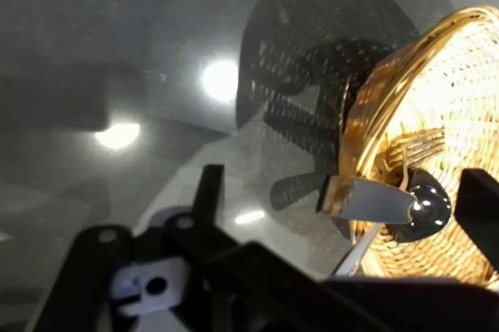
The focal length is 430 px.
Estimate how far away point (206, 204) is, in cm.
12.6
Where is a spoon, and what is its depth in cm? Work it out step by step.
Pixel: (432, 207)
Endpoints: (414, 240), (436, 180)
Apparent size = √((436 − 414)² + (240 − 180)²) = 64 px
Physical size ≈ 4.8 cm
Distance = focal length × physical size ÷ apparent size = 430 × 4.8 ÷ 64 = 32.2 cm
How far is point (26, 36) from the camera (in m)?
0.17
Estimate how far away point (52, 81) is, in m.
0.18
